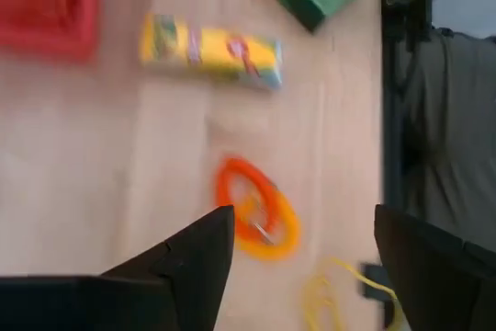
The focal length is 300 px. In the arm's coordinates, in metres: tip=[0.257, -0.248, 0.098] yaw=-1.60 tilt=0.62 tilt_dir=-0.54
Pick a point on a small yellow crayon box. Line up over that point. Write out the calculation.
Small yellow crayon box: pixel (211, 51)
Where the gripper would land: (245, 222)
Error right in the image ≈ -0.030 m
Error up in the image ≈ 0.107 m
Image right, in the arm's axes = (cos(yaw), sin(yaw)) = (cos(-1.60), sin(-1.60)) = (-0.029, -1.000)
Image up, in the arm's axes = (-sin(yaw), cos(yaw)) = (1.000, -0.029)
Move = error right × image right + error up × image up = -0.030 × (-0.029, -1.000) + 0.107 × (1.000, -0.029) = (0.108, 0.027) m
Target = tip + move = (0.257, -0.248) + (0.108, 0.027) = (0.365, -0.221) m
Distance to move = √(0.108² + 0.027²) = 0.111 m
Already lined up (within 0.02 m)? 0.111 ≥ 0.02, so no
